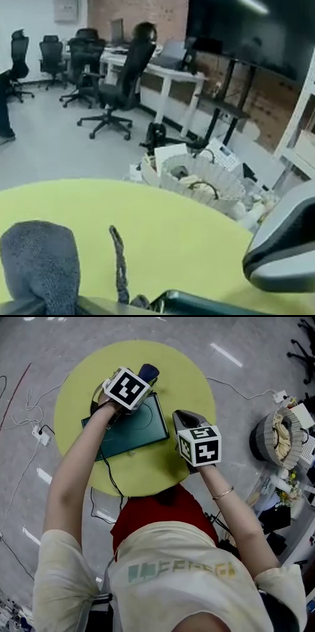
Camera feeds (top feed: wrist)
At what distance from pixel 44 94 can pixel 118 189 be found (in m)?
3.99

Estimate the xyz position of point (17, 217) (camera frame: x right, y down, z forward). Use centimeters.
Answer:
(-17.0, 7.1, 18.8)

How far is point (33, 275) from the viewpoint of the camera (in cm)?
6.6

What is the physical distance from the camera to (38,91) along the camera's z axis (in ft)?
11.63

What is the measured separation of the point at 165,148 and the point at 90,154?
0.69 m

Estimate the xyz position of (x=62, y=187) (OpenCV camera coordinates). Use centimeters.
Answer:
(-13.6, 4.2, 26.1)

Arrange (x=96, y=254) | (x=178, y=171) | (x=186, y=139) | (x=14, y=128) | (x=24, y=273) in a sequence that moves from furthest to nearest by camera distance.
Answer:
1. (x=186, y=139)
2. (x=14, y=128)
3. (x=178, y=171)
4. (x=96, y=254)
5. (x=24, y=273)

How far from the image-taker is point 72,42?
8.513 ft

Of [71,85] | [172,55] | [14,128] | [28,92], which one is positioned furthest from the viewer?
[71,85]

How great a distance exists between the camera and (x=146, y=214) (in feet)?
0.88

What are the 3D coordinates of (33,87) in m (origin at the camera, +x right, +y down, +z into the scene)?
(-2.601, -1.766, 3.808)

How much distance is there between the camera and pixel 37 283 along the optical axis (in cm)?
6.4

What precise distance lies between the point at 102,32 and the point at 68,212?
16.441ft

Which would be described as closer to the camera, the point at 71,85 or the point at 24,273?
the point at 24,273

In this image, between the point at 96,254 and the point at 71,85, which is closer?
the point at 96,254

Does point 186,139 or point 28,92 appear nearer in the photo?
point 186,139

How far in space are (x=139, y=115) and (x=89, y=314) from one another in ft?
10.62

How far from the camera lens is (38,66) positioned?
13.489 ft

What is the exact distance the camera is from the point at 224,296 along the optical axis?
0.649 ft

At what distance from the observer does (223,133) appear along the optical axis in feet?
8.13

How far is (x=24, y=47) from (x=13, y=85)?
769 mm

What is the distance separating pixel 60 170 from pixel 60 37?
447.6 centimetres

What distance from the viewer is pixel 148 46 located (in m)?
1.91
